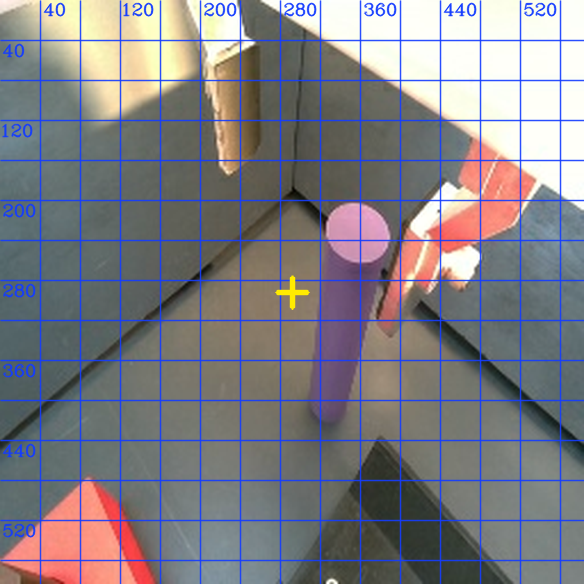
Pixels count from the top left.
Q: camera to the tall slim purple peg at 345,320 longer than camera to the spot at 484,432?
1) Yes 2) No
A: 2)
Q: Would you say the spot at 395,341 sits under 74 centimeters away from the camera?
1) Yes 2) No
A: 1)
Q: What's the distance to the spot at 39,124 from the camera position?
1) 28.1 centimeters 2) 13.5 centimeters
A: 1)
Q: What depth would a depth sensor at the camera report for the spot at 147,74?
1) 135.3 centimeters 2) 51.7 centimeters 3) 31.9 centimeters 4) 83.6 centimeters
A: 3)
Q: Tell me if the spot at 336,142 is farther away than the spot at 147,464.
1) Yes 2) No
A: 1)
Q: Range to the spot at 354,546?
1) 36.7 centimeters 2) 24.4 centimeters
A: 2)
